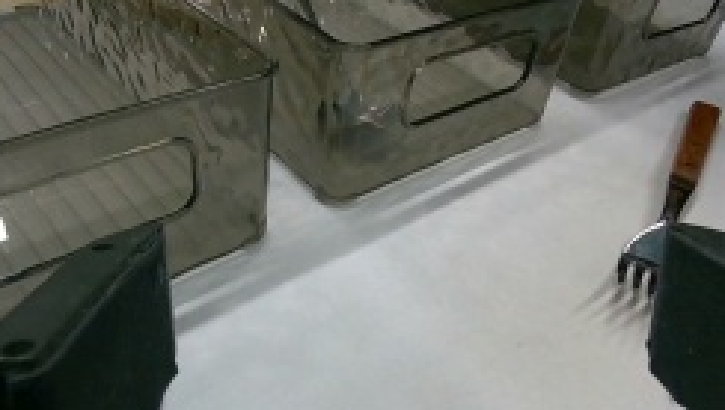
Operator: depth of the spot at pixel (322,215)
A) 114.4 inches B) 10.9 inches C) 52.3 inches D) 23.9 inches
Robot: B
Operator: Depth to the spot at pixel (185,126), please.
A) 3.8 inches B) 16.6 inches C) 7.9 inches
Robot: C
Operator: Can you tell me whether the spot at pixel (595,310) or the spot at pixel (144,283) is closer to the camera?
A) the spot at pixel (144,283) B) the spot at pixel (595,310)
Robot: A
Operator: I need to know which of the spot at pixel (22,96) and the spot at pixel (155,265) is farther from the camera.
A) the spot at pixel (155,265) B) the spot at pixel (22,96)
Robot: B
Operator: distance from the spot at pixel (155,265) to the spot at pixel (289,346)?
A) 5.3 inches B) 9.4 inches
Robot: A
